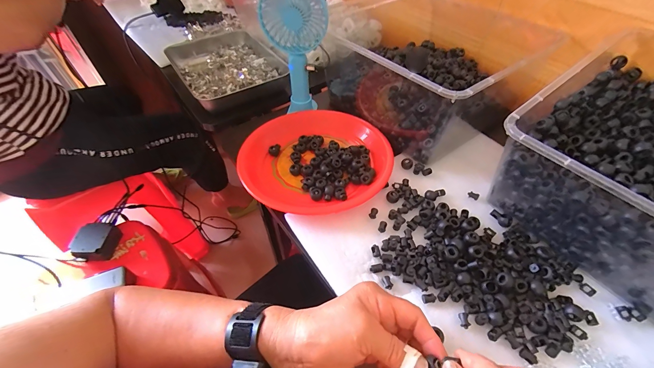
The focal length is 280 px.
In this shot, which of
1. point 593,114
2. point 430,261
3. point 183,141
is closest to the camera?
point 430,261

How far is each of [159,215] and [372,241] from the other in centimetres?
79.1

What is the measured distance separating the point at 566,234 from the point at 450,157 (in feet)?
0.600

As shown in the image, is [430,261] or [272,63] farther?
[272,63]

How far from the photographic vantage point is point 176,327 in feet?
0.933

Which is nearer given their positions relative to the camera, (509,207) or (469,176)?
(509,207)

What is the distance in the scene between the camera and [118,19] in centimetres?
83.2

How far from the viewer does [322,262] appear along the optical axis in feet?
1.159

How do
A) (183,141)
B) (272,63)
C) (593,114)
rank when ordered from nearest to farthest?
(593,114)
(272,63)
(183,141)

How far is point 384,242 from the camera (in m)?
0.356

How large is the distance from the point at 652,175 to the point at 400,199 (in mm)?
273

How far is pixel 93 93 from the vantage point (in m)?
1.000

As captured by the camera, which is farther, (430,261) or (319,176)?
(319,176)

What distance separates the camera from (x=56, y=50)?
3.165 feet

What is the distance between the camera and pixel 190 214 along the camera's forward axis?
999 millimetres

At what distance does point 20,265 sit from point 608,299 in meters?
2.072

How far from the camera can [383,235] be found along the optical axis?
365 mm

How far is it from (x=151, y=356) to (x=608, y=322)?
472mm

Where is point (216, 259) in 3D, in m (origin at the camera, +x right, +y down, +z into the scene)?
(-0.445, 0.303, 1.146)

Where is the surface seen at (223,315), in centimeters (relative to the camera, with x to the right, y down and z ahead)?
(-10.2, 13.1, 28.2)

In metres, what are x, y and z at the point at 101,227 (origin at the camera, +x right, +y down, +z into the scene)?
(-0.535, 0.102, 0.675)

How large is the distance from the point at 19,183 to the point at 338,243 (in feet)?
2.504

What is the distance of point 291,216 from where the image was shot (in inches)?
15.34
